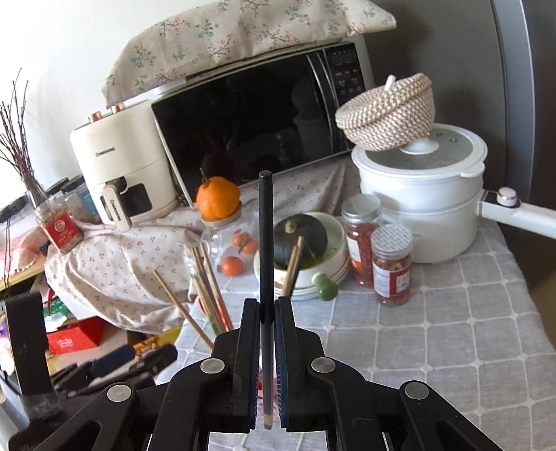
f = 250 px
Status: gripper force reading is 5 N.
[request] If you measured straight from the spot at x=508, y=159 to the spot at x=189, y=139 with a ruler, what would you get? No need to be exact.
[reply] 26 inches
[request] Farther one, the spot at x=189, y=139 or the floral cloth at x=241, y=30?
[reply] the spot at x=189, y=139
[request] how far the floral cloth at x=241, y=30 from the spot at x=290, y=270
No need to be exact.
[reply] 18 inches
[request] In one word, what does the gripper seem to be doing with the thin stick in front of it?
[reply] Grasping
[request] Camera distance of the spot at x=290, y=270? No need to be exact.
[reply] 11 inches
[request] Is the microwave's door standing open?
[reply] No, the microwave's door is closed.
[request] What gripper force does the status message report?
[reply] The status message reports a gripper force of 5 N.
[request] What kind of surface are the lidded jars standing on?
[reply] They are standing on a surface covered with a grey, tile-patterned cloth.
